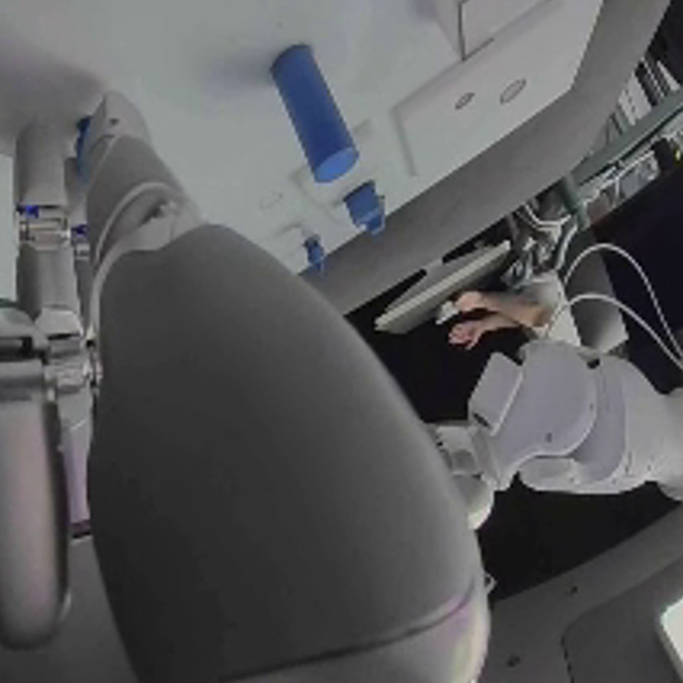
Q1. Can you tell me whether the spot at <460, 52> or the spot at <56, 110> is closer to the camera?
A. the spot at <460, 52>
B. the spot at <56, 110>
A1. B

Q2. The spot at <508, 553> — depth?
A. 5828 millimetres
B. 11608 millimetres
C. 2926 millimetres
A2. C

Q3. Guess how far the spot at <456, 59> is from the lens.
A. 218 millimetres
B. 441 millimetres
A3. A

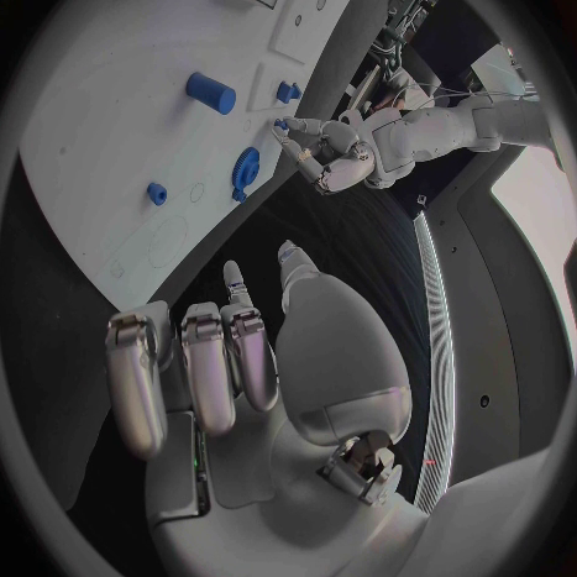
Q4. Can you tell me whether the spot at <382, 232> or the spot at <399, 202> is closer to the camera?
A. the spot at <382, 232>
B. the spot at <399, 202>
A4. A

Q5. The spot at <413, 221> — depth?
A. 1678 millimetres
B. 2505 millimetres
A5. B

Q6. Guess how far the spot at <340, 263> is from the lens.
A. 2128 millimetres
B. 1002 millimetres
A6. B

